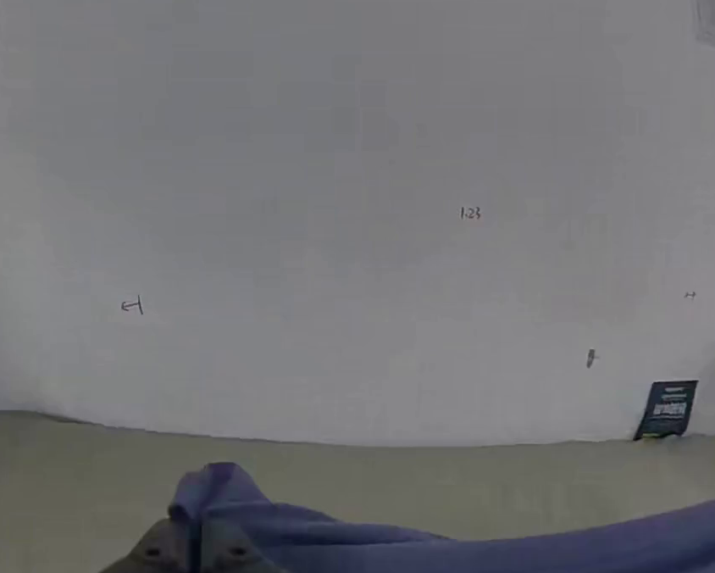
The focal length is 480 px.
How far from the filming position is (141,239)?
0.82 m

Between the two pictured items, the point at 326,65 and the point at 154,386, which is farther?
the point at 154,386

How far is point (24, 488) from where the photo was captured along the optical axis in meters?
0.65

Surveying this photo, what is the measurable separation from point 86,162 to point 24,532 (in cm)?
67.1

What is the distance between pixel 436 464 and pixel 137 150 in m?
0.82

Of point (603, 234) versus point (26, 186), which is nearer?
point (26, 186)

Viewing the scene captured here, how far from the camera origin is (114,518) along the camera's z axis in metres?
0.64

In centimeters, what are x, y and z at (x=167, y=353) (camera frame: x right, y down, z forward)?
(-37.5, 13.3, 89.6)

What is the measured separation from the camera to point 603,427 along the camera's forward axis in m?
1.07

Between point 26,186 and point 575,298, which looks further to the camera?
point 575,298

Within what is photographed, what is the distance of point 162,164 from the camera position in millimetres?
788

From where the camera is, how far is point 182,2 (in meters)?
0.70

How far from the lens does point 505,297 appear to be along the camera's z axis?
3.088 feet

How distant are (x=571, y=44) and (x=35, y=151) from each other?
1038 mm

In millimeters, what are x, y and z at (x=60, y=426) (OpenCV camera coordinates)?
(-617, 301, 847)

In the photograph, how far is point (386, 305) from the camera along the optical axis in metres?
0.92

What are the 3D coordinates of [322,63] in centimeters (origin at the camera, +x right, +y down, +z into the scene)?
(-4.0, -37.9, 77.3)

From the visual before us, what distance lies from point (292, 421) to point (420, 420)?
0.891ft

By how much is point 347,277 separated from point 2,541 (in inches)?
29.72

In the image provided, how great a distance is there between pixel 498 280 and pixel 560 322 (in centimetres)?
17.9

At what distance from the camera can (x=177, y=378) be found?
2.997 ft
